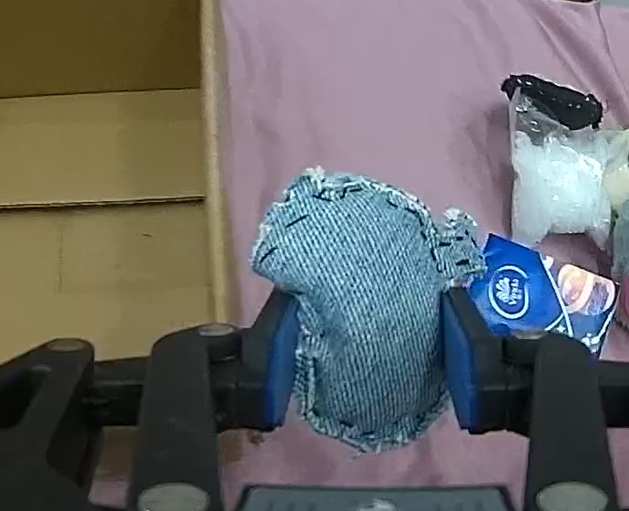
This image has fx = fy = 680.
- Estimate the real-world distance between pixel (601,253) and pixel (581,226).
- 2.8 cm
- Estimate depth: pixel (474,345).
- 11.3 cm
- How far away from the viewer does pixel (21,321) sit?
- 27.6 cm
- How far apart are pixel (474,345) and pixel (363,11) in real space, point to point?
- 30.7 cm
